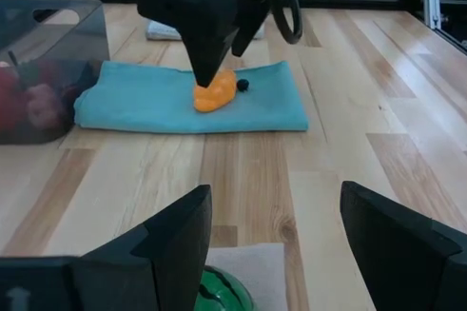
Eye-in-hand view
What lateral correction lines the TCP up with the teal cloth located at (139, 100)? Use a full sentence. The side offset from the fingertips to the teal cloth works out to 127 mm left.
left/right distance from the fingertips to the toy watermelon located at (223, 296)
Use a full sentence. Relative to the jaws, the side-to-side position of the toy watermelon located at (223, 296) is 19 mm left.
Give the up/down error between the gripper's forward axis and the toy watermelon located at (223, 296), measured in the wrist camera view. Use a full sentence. In the end effector frame, the vertical misalignment between the approach axis and the toy watermelon located at (223, 296) is 44 mm down.
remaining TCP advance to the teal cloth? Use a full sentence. Along the tool axis, the teal cloth sits beyond the tool tip by 230 mm.
